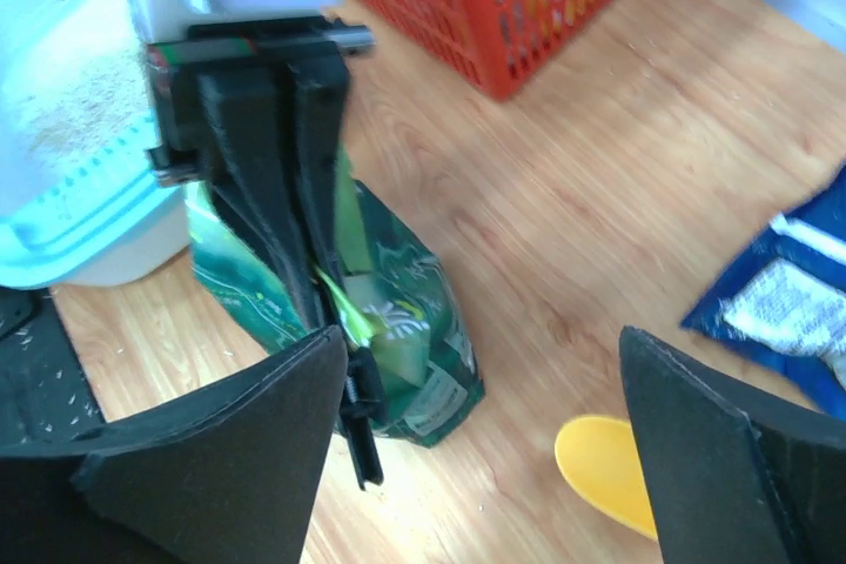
<question>What's the horizontal offset of the yellow scoop from the tool tip in this view?</question>
<answer>My estimate is 0.081 meters to the right.</answer>
<question>Fingertips to the green bag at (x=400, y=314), what's the distance?</question>
<answer>Distance is 0.140 meters.</answer>
<question>Along the approach vector, what's the offset from the TCP to the blue printed packet?</question>
<answer>The blue printed packet is 0.108 meters ahead.</answer>
<question>Tell me the sideways distance I'd have to cover to line up with the blue printed packet.</question>
<answer>Looks like 0.230 meters to the right.</answer>
<question>Determine the axial distance between the fingertips and the yellow scoop.</question>
<answer>0.040 meters in the pointing direction.</answer>
